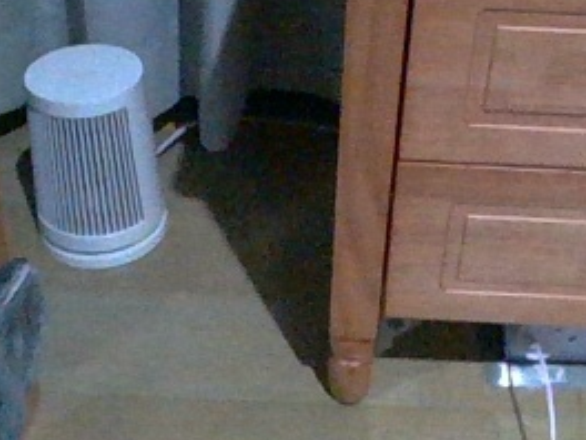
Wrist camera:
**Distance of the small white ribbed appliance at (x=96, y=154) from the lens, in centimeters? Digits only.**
83.4

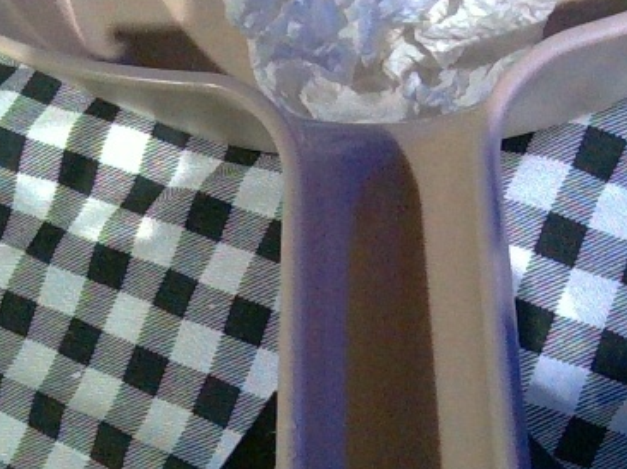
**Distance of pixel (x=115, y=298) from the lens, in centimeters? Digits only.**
17.0

